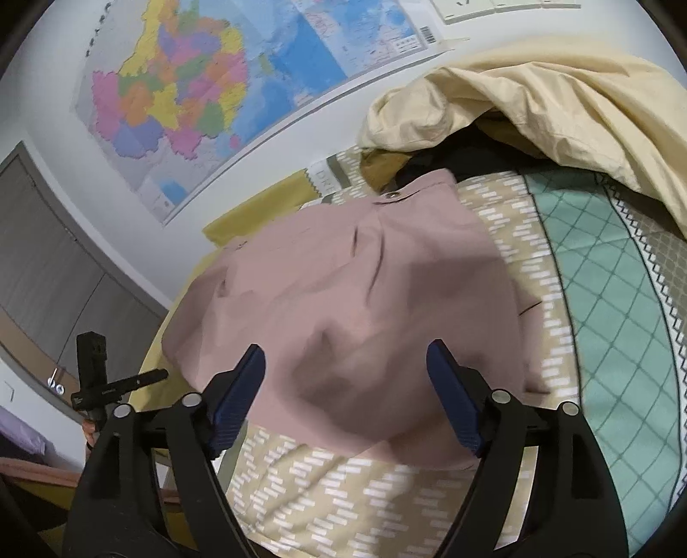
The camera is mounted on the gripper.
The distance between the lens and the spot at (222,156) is 49.6 cm.
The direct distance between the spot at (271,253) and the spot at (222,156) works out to 34.9 cm.
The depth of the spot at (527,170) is 21.5 cm.
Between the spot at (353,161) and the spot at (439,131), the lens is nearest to the spot at (439,131).
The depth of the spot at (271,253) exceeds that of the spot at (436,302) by 16.3 cm.
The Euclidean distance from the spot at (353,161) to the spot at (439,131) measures 25.6 cm.
